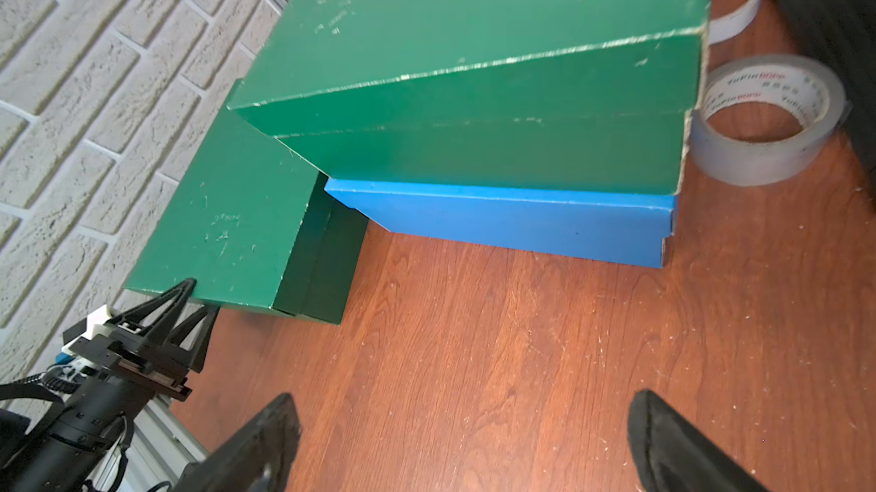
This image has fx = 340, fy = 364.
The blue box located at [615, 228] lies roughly 20 cm from the fingertips.
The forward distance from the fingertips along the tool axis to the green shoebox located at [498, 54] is 11 cm.
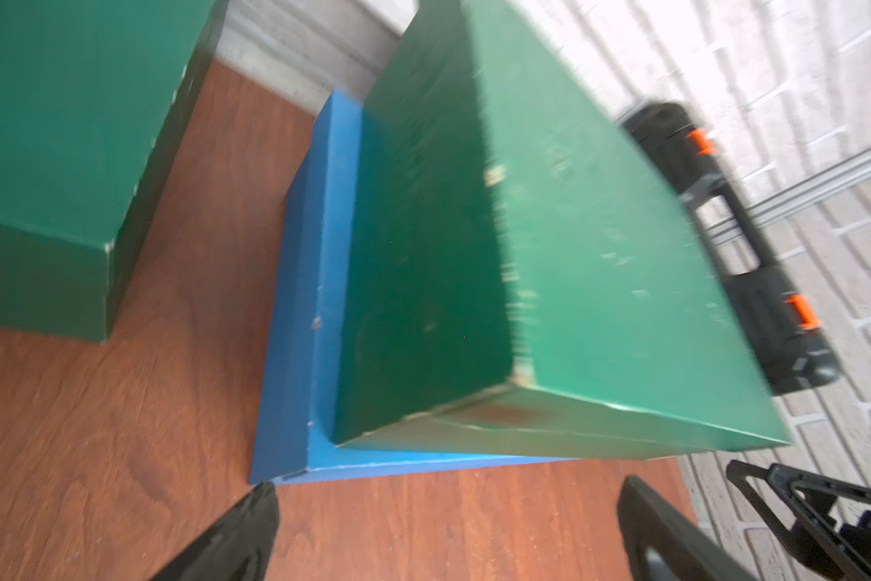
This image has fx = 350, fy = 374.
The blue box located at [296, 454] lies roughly 11 cm from the fingertips.
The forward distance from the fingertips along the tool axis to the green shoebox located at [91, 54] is 13 cm.
